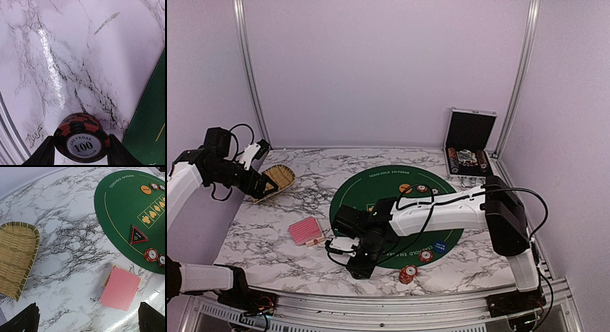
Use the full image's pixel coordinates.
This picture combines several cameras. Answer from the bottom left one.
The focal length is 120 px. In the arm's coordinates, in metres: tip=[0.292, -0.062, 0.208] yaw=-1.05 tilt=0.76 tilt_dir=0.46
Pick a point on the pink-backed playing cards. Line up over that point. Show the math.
Pink-backed playing cards: pixel (121, 288)
Spot straight below the gripper: (84, 296)
Gap right in the picture ≈ 0.086 m
Gap up in the picture ≈ 0.017 m
Picture right, in the arm's axes = (cos(yaw), sin(yaw)) = (cos(-1.05), sin(-1.05)) = (0.498, -0.867)
Picture up, in the arm's axes = (-sin(yaw), cos(yaw)) = (0.867, 0.498)
Move = gap right · picture right + gap up · picture up = 0.086 · (0.498, -0.867) + 0.017 · (0.867, 0.498) = (0.058, -0.066) m
Goal = tip + move = (0.292, -0.062) + (0.058, -0.066) = (0.350, -0.128) m
Length of the move = √(0.058² + (-0.066)²) = 0.088 m
Lined up before the move (within 0.02 m)? 0.088 ≥ 0.02, so no
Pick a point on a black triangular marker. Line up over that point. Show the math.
Black triangular marker: pixel (137, 234)
Spot straight below the gripper: (84, 296)
Gap right in the picture ≈ 0.164 m
Gap up in the picture ≈ 0.170 m
Picture right, in the arm's axes = (cos(yaw), sin(yaw)) = (cos(-1.05), sin(-1.05)) = (0.498, -0.867)
Picture up, in the arm's axes = (-sin(yaw), cos(yaw)) = (0.867, 0.498)
Move = gap right · picture right + gap up · picture up = 0.164 · (0.498, -0.867) + 0.170 · (0.867, 0.498) = (0.229, -0.058) m
Goal = tip + move = (0.292, -0.062) + (0.229, -0.058) = (0.521, -0.120) m
Length of the move = √(0.229² + (-0.058)²) = 0.236 m
Lined up before the move (within 0.02 m)? 0.236 ≥ 0.02, so no
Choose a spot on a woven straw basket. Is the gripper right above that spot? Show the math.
Woven straw basket: pixel (11, 257)
Spot straight below the gripper: (84, 296)
Gap right in the picture ≈ -0.213 m
Gap up in the picture ≈ 0.098 m
Picture right, in the arm's axes = (cos(yaw), sin(yaw)) = (cos(-1.05), sin(-1.05)) = (0.498, -0.867)
Picture up, in the arm's axes = (-sin(yaw), cos(yaw)) = (0.867, 0.498)
Move = gap right · picture right + gap up · picture up = -0.213 · (0.498, -0.867) + 0.098 · (0.867, 0.498) = (-0.021, 0.233) m
Goal = tip + move = (0.292, -0.062) + (-0.021, 0.233) = (0.271, 0.171) m
Length of the move = √((-0.021)² + 0.233²) = 0.234 m
Lined up (within 0.02 m)? 0.234 ≥ 0.02, so no
